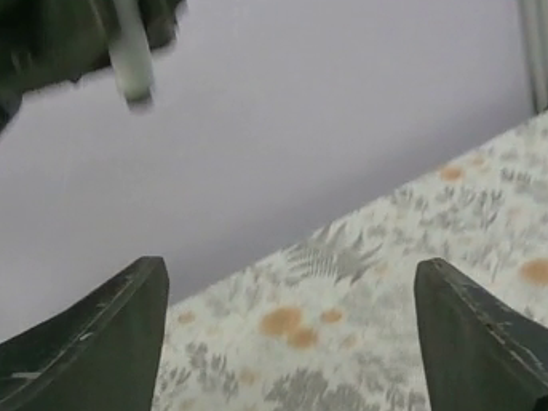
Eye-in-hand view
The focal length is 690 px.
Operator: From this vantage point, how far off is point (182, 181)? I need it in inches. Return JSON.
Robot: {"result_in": 32.2}
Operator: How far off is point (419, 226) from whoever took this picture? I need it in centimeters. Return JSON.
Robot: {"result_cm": 79.0}
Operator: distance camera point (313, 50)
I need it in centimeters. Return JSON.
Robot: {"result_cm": 81.6}
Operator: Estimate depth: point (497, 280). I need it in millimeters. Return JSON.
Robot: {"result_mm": 675}
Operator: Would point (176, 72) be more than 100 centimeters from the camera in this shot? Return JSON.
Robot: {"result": false}
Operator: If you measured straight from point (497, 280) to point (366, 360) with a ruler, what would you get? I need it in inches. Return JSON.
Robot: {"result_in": 6.1}
